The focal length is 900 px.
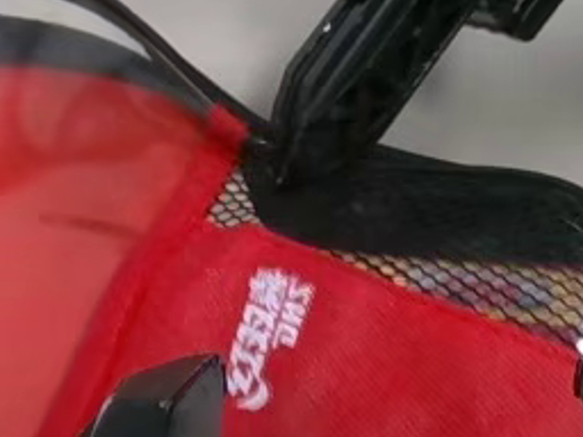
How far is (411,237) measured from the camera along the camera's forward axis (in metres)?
0.234

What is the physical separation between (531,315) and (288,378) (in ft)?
0.203

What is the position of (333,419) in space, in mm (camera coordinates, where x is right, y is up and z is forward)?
(9, -45, 199)

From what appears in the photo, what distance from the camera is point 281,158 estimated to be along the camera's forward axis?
0.248 meters

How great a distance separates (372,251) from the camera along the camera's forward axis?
230mm

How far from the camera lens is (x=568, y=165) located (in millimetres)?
263

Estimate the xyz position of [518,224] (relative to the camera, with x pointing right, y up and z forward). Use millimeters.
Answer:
(60, -2, 236)

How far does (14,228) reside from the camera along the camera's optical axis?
238mm

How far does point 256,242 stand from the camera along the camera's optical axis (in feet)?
0.752

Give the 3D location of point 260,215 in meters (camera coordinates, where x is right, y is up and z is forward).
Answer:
(-0.008, 0.000, 0.239)

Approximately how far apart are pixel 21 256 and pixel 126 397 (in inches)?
6.38

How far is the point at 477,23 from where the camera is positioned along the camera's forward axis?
0.798 feet

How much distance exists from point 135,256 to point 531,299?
3.93 inches

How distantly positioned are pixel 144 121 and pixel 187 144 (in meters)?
0.015

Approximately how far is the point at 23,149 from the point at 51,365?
71 millimetres

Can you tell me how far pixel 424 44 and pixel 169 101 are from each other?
77 mm

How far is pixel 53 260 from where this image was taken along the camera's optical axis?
0.232 m

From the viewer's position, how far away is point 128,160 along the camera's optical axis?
25.4cm
